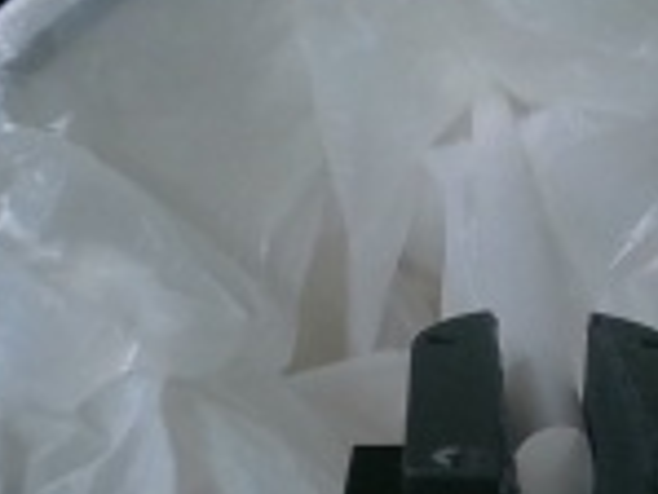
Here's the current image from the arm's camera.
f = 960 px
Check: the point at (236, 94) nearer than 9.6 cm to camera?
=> no
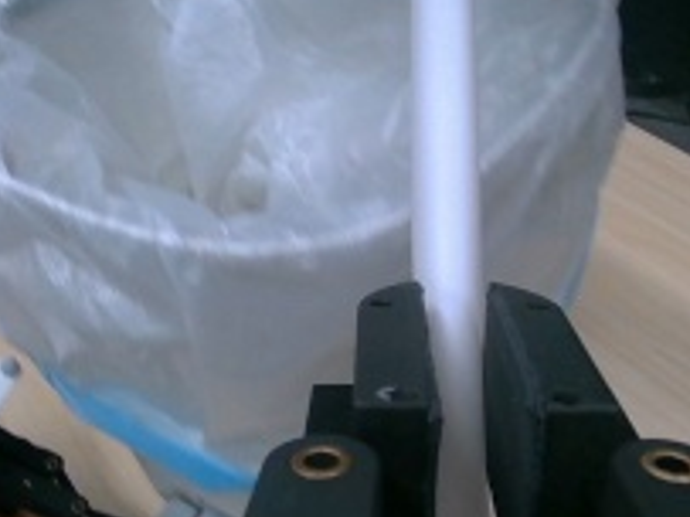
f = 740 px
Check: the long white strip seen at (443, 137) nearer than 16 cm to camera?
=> yes
